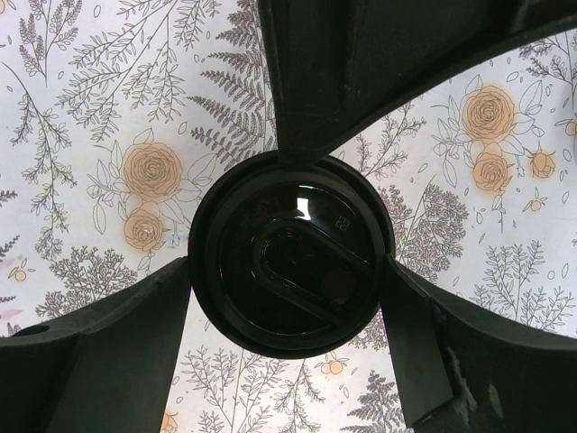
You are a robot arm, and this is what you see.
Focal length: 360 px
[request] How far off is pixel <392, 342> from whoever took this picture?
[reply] 127 millimetres
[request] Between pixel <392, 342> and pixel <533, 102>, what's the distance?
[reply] 224 millimetres
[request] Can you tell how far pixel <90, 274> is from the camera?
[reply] 244 millimetres
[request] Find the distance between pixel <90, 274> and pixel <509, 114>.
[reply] 316 millimetres
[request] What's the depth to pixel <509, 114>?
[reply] 250 millimetres
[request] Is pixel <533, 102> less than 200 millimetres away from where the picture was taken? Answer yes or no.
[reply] No
